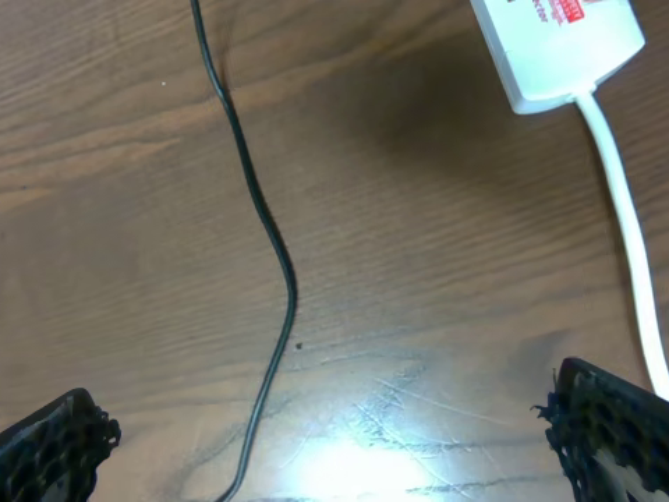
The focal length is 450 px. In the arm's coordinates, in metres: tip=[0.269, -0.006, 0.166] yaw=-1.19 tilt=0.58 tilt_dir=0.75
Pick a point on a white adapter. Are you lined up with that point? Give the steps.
White adapter: pixel (562, 42)
Where the gripper would land: (380, 341)
Gap right in the picture ≈ 0.095 m
Gap up in the picture ≈ 0.151 m
Picture right, in the arm's axes = (cos(yaw), sin(yaw)) = (cos(-1.19), sin(-1.19)) = (0.372, -0.928)
Picture up, in the arm's axes = (-sin(yaw), cos(yaw)) = (0.928, 0.372)
Move = gap right × picture right + gap up × picture up = 0.095 × (0.372, -0.928) + 0.151 × (0.928, 0.372) = (0.175, -0.032) m
Goal = tip + move = (0.269, -0.006) + (0.175, -0.032) = (0.444, -0.038) m
Distance to move = √(0.175² + (-0.032)²) = 0.178 m
Lined up (within 0.02 m)? 0.178 ≥ 0.02, so no
